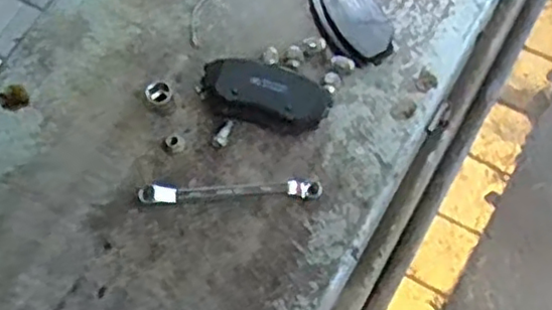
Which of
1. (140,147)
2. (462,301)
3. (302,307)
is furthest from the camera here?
(462,301)

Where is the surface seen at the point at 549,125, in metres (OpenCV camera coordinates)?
(0.610, -0.066, 1.511)

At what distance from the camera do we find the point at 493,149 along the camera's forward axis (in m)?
1.510

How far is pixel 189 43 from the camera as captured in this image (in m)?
0.826

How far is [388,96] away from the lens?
2.566 feet

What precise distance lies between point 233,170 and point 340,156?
12.0 cm

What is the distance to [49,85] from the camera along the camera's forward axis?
2.687 feet

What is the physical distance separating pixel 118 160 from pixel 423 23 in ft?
1.272

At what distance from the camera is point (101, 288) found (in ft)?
2.406

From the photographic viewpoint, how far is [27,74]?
82.6 cm

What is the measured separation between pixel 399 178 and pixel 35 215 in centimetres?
40.0

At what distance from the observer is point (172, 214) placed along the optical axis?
752mm

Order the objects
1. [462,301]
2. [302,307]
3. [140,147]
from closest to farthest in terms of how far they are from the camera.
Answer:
[302,307] < [140,147] < [462,301]

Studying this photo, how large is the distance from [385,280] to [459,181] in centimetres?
70.0

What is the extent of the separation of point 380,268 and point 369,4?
0.998 feet

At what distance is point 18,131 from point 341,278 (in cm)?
40.4

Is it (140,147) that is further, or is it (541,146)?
(541,146)

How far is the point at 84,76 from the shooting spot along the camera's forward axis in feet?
2.683

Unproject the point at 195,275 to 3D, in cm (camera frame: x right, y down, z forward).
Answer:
(-8.4, 12.7, 72.8)

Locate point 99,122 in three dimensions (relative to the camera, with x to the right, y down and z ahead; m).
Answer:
(-0.201, -0.037, 0.800)

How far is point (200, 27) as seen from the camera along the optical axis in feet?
2.730

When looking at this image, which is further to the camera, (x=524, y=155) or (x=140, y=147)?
(x=524, y=155)

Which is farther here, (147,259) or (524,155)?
(524,155)
